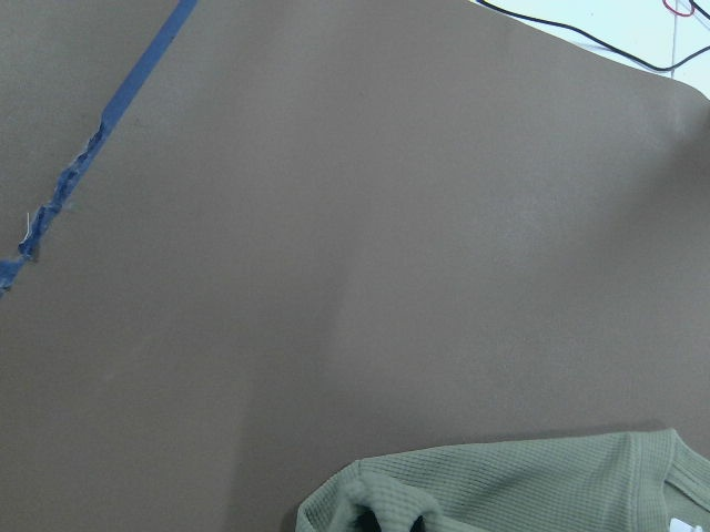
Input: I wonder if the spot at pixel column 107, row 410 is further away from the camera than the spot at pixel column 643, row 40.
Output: No
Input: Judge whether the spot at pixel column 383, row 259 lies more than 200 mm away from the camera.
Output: Yes
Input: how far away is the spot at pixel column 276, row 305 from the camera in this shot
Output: Approximately 260 mm
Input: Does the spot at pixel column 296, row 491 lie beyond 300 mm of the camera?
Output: No
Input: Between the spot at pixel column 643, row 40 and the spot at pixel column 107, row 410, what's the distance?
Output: Approximately 623 mm
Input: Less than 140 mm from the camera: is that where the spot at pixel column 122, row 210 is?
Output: No
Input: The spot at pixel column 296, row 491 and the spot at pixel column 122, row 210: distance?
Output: Approximately 163 mm
